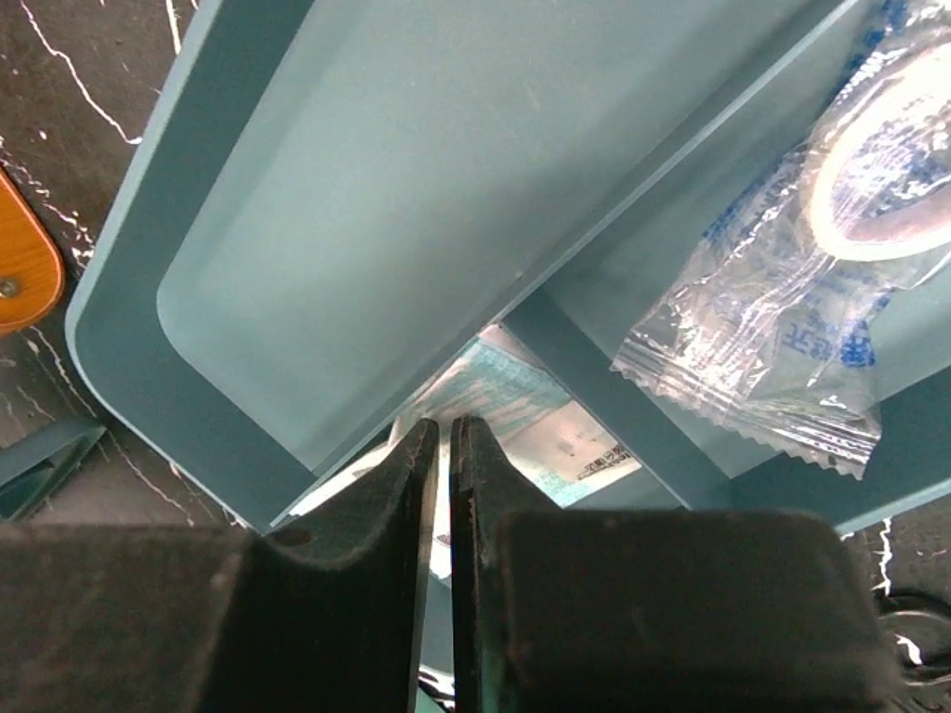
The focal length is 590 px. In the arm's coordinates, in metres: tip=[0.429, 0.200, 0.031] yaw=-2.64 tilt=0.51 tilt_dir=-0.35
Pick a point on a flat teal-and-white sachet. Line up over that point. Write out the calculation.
Flat teal-and-white sachet: at (550, 424)
Where the gripper would land: (455, 412)
Error right in the image ≈ 0.026 m
Error up in the image ≈ 0.001 m
Image right, in the arm's axes = (cos(yaw), sin(yaw)) = (cos(-2.64), sin(-2.64)) = (-0.877, -0.481)
Image up, in the arm's axes = (-sin(yaw), cos(yaw)) = (0.481, -0.877)
Move = error right · image right + error up · image up = 0.026 · (-0.877, -0.481) + 0.001 · (0.481, -0.877) = (-0.022, -0.013) m
New position = tip + move = (0.429, 0.200) + (-0.022, -0.013) = (0.407, 0.187) m
Distance to move = √((-0.022)² + (-0.013)²) = 0.026 m
Lined up before the move (within 0.02 m)? 0.026 ≥ 0.02, so no
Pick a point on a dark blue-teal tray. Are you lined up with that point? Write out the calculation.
Dark blue-teal tray: at (388, 195)
Where the gripper would land: (455, 412)
Error right in the image ≈ -0.018 m
Error up in the image ≈ 0.054 m
Image right, in the arm's axes = (cos(yaw), sin(yaw)) = (cos(-2.64), sin(-2.64)) = (-0.877, -0.481)
Image up, in the arm's axes = (-sin(yaw), cos(yaw)) = (0.481, -0.877)
Move = error right · image right + error up · image up = -0.018 · (-0.877, -0.481) + 0.054 · (0.481, -0.877) = (0.042, -0.039) m
New position = tip + move = (0.429, 0.200) + (0.042, -0.039) = (0.471, 0.161) m
Distance to move = √(0.042² + (-0.039)²) = 0.057 m
Lined up (within 0.02 m)? 0.057 ≥ 0.02, so no
